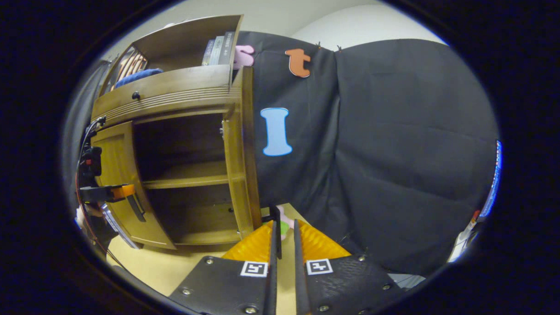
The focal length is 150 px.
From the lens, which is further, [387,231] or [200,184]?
[387,231]

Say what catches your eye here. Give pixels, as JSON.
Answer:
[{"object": "light wood floor", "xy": [171, 263]}]

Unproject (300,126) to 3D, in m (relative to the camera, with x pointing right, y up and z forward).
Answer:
(0.123, 0.207, 0.857)

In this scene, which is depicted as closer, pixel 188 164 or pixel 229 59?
pixel 229 59

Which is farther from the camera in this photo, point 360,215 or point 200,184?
point 360,215

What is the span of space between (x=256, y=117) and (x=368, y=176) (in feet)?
2.442

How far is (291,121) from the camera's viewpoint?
831mm

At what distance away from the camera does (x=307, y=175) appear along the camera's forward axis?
37.25 inches

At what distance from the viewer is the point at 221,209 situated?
0.682 metres

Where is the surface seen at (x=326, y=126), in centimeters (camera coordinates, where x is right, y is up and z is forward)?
(30.9, 23.7, 92.0)

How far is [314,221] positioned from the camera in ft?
3.473

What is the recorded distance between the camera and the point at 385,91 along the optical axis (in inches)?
22.60

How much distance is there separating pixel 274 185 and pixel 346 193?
498mm

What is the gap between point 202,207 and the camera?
68.0cm

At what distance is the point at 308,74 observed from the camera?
0.810 meters

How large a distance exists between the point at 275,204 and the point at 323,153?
1.609 feet

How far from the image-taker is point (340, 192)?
990 mm

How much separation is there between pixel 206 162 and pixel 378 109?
90.9 cm
